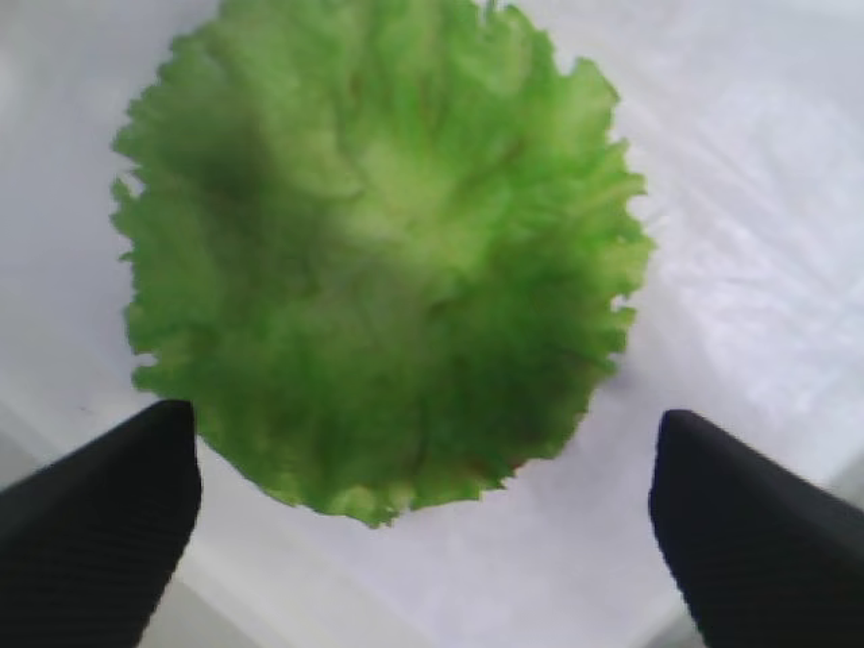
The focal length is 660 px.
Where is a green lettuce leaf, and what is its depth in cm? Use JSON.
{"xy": [388, 243], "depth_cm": 14.1}
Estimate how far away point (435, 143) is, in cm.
13.4
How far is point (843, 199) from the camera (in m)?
0.140
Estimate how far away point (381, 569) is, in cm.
17.6
